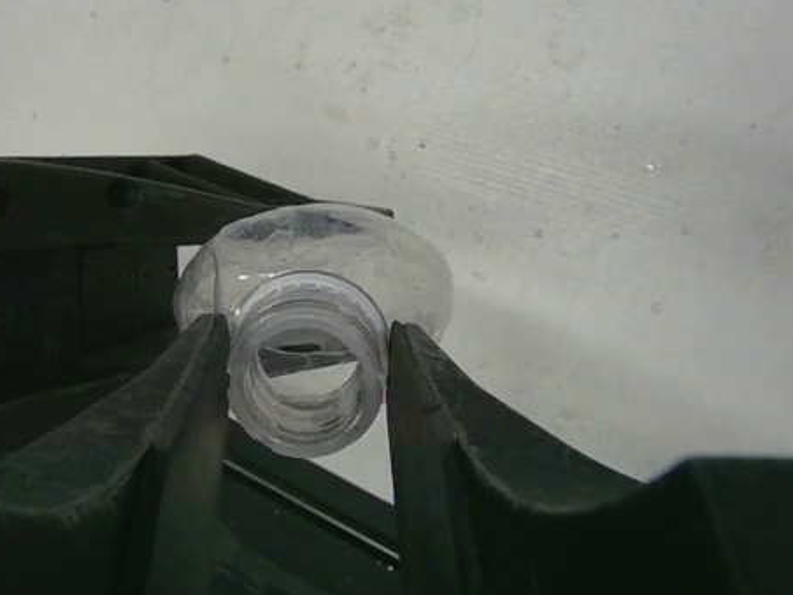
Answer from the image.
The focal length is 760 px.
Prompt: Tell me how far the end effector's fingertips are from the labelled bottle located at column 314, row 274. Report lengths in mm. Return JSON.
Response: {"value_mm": 14}

